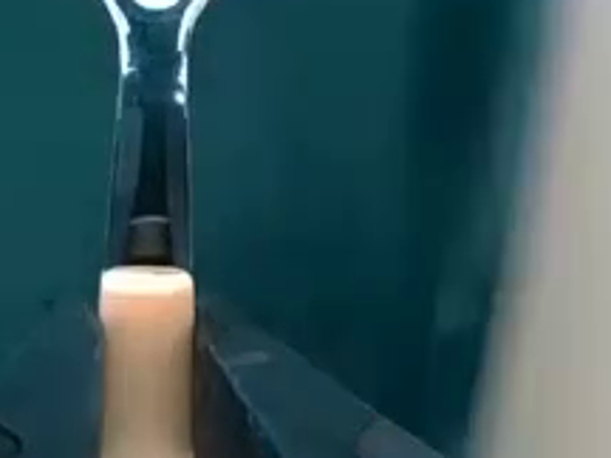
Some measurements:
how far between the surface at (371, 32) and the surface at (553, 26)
0.034 m
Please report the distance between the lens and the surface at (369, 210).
0.199 m
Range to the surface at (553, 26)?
0.194 m
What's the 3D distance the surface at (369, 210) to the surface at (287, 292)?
0.024 m
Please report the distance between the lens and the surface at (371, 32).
0.196 m
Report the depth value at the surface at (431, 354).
0.199 m
